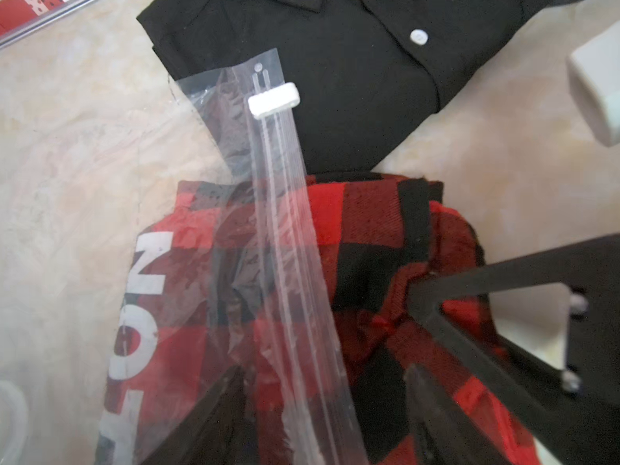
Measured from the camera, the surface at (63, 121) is 233 millimeters away.
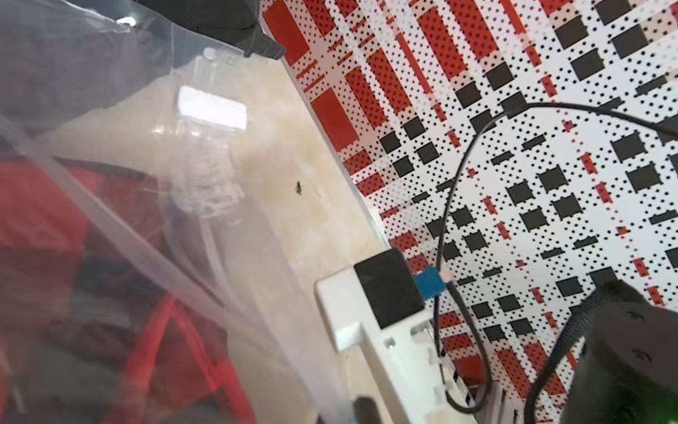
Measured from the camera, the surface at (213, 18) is 297 millimeters away.
